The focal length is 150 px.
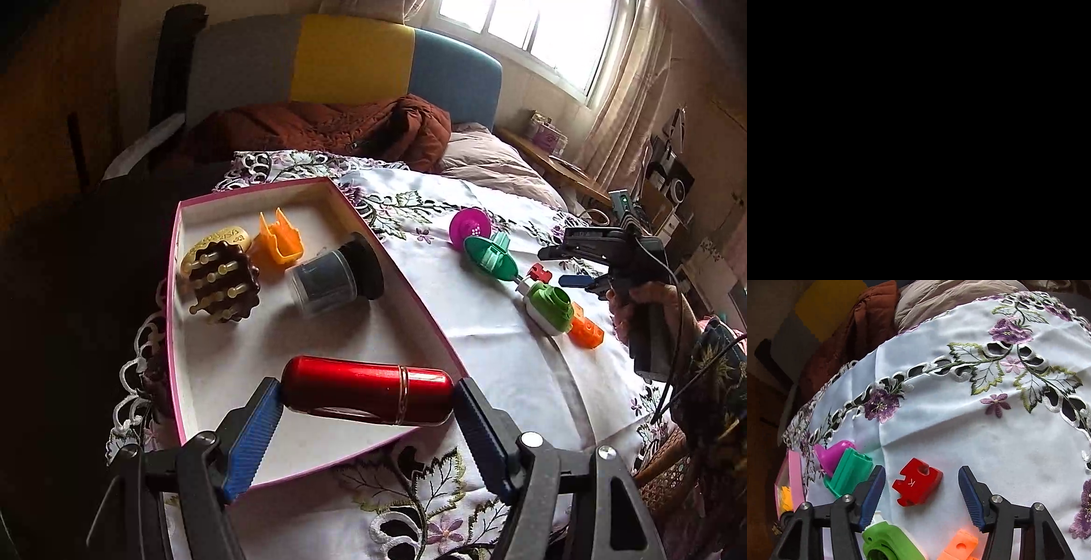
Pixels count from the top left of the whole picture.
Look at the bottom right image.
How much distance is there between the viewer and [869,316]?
386 millimetres

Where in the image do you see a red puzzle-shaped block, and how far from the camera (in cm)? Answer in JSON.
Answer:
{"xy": [917, 485], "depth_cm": 12.0}

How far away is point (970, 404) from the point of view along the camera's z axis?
0.482ft

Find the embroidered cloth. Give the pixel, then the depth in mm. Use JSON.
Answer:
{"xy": [997, 453], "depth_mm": 120}

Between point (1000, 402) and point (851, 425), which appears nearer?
point (1000, 402)

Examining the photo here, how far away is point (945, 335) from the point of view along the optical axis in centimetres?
20.8

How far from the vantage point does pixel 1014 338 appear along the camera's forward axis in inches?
6.07

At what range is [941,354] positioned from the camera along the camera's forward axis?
0.193 m

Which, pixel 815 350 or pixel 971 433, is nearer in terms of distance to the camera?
pixel 971 433

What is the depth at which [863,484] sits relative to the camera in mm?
89

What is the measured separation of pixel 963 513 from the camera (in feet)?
0.362

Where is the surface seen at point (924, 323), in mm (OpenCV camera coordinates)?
(9, -186, 251)

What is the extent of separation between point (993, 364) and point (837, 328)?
29.15 inches

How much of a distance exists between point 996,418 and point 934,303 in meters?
0.340

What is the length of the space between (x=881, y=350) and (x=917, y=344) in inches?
2.93

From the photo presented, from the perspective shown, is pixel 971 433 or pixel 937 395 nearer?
pixel 971 433

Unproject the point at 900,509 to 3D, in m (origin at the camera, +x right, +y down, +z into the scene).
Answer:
(-0.020, 0.090, 0.135)

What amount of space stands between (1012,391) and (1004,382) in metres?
0.014

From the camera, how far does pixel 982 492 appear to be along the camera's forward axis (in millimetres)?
79
